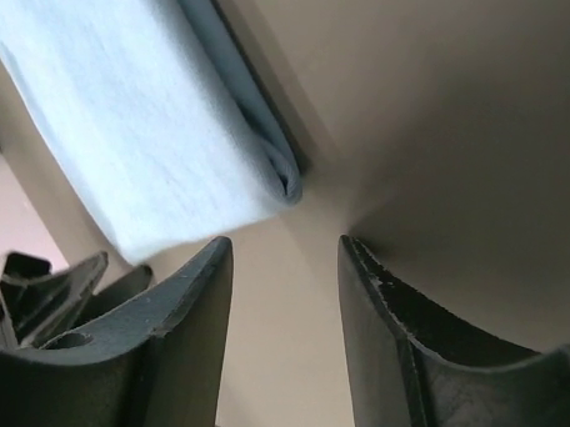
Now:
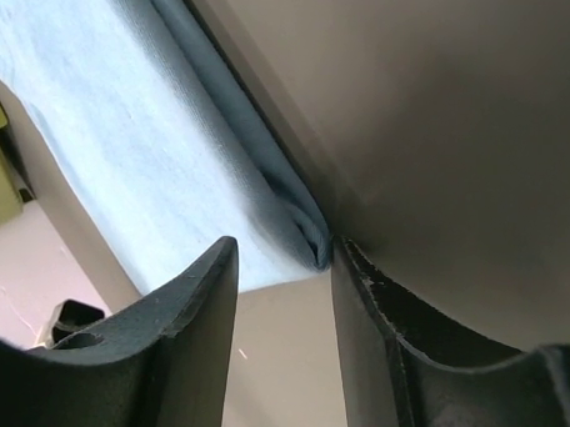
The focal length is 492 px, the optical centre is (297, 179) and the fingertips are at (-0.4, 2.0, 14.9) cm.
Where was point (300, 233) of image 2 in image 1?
[271, 166]
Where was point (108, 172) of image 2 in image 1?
[78, 112]
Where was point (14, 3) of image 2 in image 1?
out of view
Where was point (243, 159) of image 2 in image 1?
[218, 91]
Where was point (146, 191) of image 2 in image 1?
[116, 130]
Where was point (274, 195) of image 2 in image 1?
[247, 128]
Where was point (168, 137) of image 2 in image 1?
[142, 71]
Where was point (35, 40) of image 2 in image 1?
out of view
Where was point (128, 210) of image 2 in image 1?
[96, 153]
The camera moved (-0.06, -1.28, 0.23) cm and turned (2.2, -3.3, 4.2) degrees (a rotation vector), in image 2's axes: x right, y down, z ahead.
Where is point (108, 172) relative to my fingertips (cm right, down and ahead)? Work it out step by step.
Match in image 1: (78, 112)
Lens distortion: small
Without the rotation = (78, 112) rotated by (-2.2, 3.3, -4.2) degrees = (108, 147)
Shift in y = 147 - 172 = -25 px
Pixels from centre = 147 - 179 = -32 px
Depth = (focal length * move down - pixels from centre * move ahead) / shift = (492 * (-1.28) - (-32) * 0.23) / (-25) = (-629.76 - (-7.36)) / (-25) = -622.4 / (-25) = 24.9 cm
Right of the camera = (x - centre x) * depth / focal length = (108 - 297) * 24.9 / 492 = -9.6 cm
Down from the camera = (y - centre y) * depth / focal length = (172 - 179) * 24.9 / 492 = -0.4 cm
Offset = (right, down, depth) - fingertips = (-9.6, -0.4, 24.9) - (-0.4, 2.0, 14.9) = (-9.2, -2.4, 10.0) cm
Would the fingertips close on that exact spot? no
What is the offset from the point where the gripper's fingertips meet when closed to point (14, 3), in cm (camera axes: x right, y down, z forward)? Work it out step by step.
Match in image 1: out of view, so can't triangulate
Depth ≈ 22.8 cm
Right of the camera ≈ -13.3 cm
Down from the camera ≈ -8.3 cm
Offset = (right, down, depth) - fingertips = (-13.3, -8.3, 22.8) - (-0.4, 2.0, 14.9) = (-12.9, -10.3, 7.9) cm
Would the fingertips close on that exact spot? no
